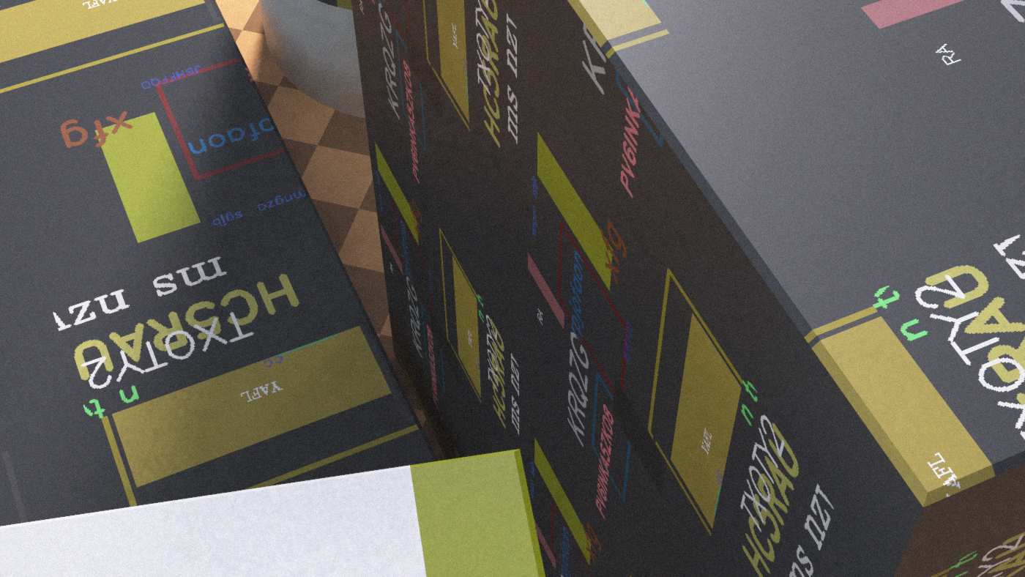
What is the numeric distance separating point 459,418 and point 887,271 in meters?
0.18

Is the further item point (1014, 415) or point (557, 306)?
point (557, 306)

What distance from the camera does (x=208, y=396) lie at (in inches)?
13.06

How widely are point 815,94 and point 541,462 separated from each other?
0.12 meters

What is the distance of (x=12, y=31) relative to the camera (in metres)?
0.40

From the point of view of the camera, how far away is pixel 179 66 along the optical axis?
394 millimetres

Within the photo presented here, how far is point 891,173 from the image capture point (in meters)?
0.15

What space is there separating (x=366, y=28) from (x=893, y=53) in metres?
0.13

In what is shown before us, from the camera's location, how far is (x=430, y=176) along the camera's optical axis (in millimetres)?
267

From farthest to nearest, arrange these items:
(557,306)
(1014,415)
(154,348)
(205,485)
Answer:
(154,348), (205,485), (557,306), (1014,415)

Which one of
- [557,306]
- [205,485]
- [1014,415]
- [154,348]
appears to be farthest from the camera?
[154,348]

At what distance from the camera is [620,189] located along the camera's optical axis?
0.579 ft

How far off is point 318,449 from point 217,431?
0.02 meters

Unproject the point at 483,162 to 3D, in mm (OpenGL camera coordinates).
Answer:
(-4, 19, -230)

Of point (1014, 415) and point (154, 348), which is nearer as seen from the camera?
point (1014, 415)

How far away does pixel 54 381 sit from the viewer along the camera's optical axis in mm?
334

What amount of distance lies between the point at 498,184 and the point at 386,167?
78 millimetres

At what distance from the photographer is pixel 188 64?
395mm

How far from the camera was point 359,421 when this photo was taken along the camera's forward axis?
327 millimetres

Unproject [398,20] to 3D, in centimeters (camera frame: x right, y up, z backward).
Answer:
(-1.9, 4.4, -25.0)

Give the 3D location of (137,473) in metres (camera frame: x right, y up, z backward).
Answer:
(-0.080, -0.039, -0.320)

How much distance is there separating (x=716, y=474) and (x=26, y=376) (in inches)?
8.07

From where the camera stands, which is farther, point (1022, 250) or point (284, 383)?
point (284, 383)
